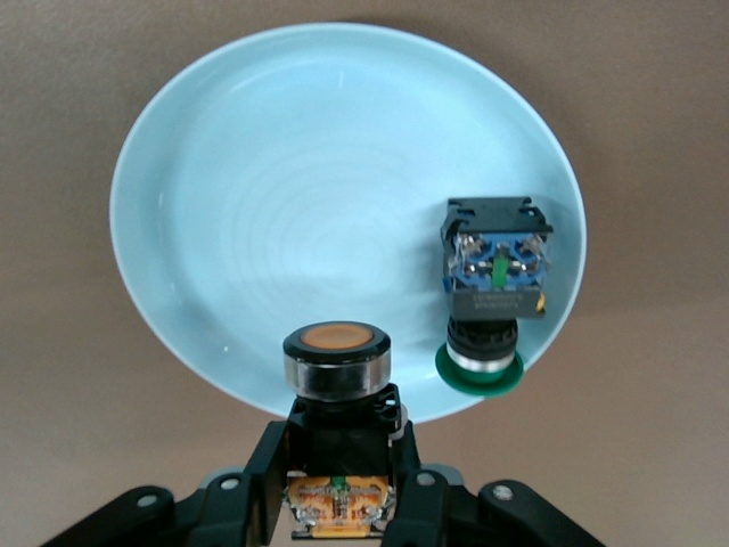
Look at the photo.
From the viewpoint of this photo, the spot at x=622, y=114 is 15.2 centimetres away.
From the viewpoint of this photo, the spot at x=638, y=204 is 17.1 centimetres away.
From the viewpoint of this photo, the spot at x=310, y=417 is 14.3 centimetres away.
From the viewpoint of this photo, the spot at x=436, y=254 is 18.6 centimetres away.
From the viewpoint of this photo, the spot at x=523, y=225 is 15.3 centimetres away.
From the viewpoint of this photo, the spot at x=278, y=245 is 18.8 centimetres away.
